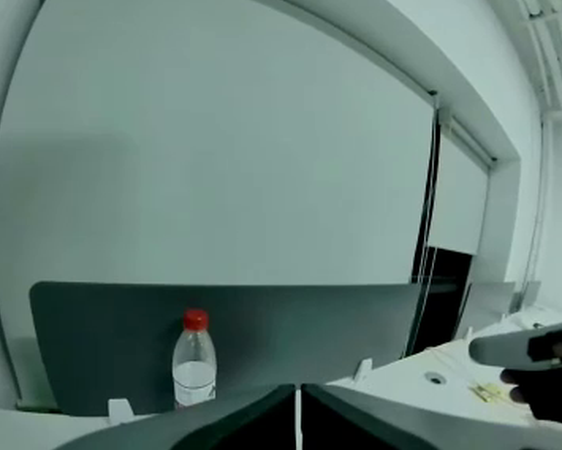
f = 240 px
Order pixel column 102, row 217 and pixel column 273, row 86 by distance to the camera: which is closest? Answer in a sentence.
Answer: Of pixel column 273, row 86 and pixel column 102, row 217, the one nearer the lens is pixel column 102, row 217.
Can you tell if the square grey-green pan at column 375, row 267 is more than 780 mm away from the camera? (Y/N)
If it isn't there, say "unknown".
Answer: unknown
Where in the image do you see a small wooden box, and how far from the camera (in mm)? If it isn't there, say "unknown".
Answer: unknown
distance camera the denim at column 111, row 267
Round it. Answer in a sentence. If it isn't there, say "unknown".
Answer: unknown
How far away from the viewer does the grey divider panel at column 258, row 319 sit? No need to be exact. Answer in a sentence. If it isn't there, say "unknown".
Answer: Measured from the camera, the grey divider panel at column 258, row 319 is 381 mm away.
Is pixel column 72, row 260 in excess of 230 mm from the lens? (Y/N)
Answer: Y
